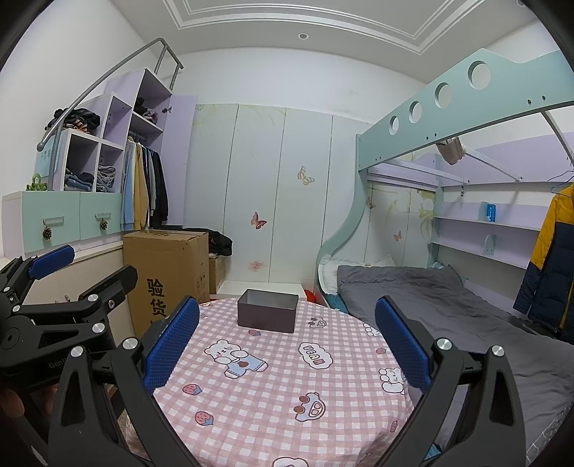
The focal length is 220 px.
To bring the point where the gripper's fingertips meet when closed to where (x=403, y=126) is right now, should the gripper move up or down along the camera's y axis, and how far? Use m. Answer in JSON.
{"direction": "up", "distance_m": 0.614}

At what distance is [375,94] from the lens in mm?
1674

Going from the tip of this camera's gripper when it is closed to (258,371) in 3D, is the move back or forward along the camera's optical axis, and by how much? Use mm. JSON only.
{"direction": "forward", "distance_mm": 220}

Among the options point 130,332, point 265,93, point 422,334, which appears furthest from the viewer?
point 265,93

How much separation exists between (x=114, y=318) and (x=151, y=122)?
1.393 m

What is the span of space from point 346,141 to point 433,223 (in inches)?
44.97

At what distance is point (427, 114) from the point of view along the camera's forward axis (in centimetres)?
75.4

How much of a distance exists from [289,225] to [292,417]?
1534 millimetres

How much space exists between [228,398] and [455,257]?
2.025 meters

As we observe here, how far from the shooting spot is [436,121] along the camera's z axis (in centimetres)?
69.5

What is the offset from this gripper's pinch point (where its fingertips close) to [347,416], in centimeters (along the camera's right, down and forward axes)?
(9.1, 23.7, 11.2)

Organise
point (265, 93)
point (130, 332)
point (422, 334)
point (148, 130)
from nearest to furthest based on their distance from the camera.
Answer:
point (422, 334) → point (130, 332) → point (148, 130) → point (265, 93)

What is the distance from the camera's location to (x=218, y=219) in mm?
1696

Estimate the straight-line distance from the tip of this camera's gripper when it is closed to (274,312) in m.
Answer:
0.397

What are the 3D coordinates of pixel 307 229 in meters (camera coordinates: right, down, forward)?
(0.174, -0.041, 1.751)

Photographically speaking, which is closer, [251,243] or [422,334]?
[422,334]

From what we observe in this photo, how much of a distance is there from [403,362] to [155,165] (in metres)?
1.725

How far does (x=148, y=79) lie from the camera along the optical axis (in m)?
1.085

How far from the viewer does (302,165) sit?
1.691 meters

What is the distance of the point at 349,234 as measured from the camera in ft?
5.734

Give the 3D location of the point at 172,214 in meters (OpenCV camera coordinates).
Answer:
(-0.892, -0.156, 1.578)

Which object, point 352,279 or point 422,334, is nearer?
point 422,334

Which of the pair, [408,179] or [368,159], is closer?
[368,159]

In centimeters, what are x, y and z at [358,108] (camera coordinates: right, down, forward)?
(64.9, -112.3, 168.1)

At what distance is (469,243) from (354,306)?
113.4 cm

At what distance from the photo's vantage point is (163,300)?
3.356ft

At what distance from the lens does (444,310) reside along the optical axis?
3.116 feet
